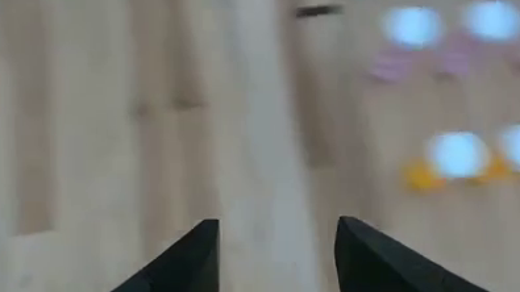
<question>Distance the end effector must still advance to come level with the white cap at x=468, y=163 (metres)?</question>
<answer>0.26 m</answer>
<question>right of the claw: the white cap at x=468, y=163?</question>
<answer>Yes</answer>
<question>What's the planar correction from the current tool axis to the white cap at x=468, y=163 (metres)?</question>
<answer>0.20 m to the right, then 0.08 m down</answer>
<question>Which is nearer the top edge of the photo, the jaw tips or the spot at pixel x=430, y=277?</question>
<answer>The jaw tips</answer>
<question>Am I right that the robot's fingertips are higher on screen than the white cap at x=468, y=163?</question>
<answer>No</answer>
